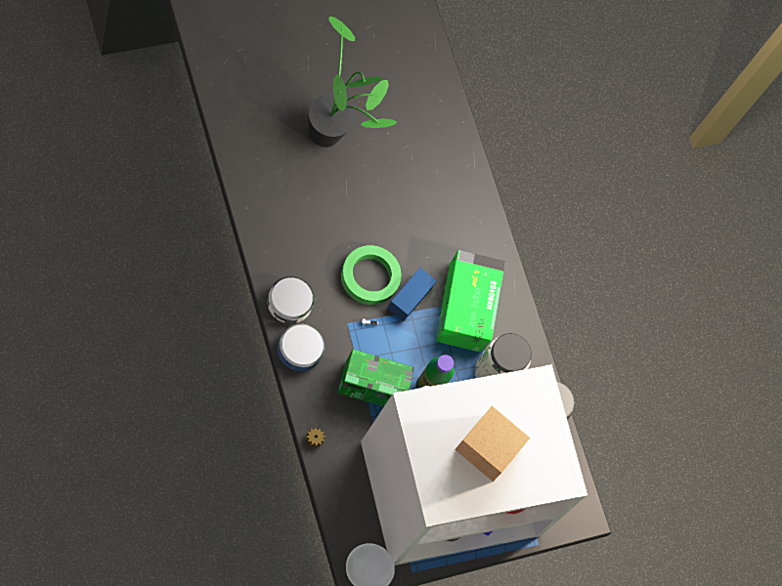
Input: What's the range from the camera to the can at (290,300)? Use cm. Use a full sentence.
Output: The estimated depth of the can at (290,300) from the camera is 381 centimeters.
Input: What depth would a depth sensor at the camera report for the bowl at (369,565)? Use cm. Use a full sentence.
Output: The bowl at (369,565) lies at roughly 370 centimeters from the camera.
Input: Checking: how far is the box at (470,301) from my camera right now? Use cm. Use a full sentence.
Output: The box at (470,301) lies at roughly 384 centimeters from the camera.
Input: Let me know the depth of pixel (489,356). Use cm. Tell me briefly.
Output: The depth of pixel (489,356) is 377 centimeters.
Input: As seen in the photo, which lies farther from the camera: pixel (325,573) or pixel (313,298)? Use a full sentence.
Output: In terms of distance to the camera, between pixel (325,573) and pixel (313,298) the larger belongs to pixel (325,573).
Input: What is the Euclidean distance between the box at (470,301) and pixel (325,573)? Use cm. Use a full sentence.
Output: The Euclidean distance from the box at (470,301) to pixel (325,573) measures 104 centimeters.
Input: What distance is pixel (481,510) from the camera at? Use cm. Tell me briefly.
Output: In camera coordinates, pixel (481,510) has a depth of 346 centimeters.
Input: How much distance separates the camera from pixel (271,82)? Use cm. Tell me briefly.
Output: The camera sees pixel (271,82) at a depth of 400 centimeters.
